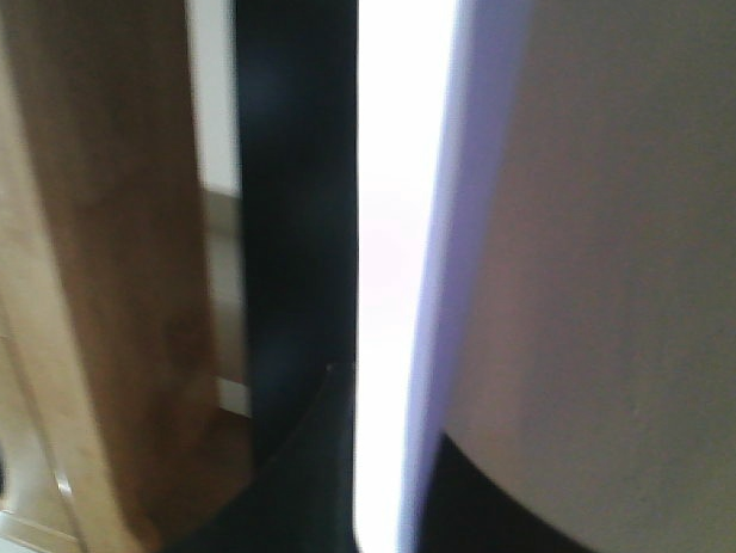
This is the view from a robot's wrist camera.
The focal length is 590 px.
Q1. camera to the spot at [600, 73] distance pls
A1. Approximately 17.7 centimeters

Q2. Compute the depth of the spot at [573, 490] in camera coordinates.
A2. Approximately 27.1 centimeters

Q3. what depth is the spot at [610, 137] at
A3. Approximately 18.8 centimeters

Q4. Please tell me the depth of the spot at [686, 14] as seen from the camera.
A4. Approximately 16.5 centimeters

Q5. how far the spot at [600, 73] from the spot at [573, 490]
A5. Approximately 18.3 centimeters

